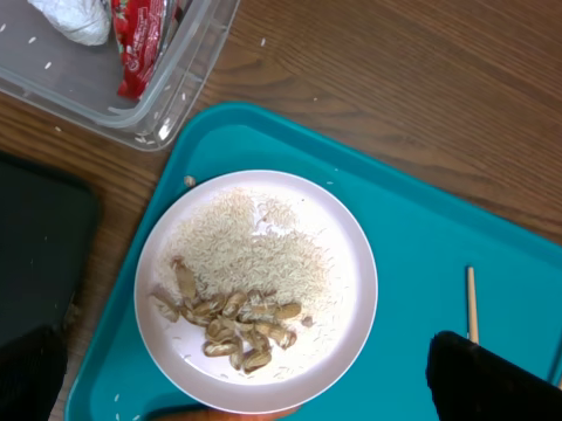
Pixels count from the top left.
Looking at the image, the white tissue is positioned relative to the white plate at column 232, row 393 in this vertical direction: up.
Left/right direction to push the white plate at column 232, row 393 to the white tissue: left.
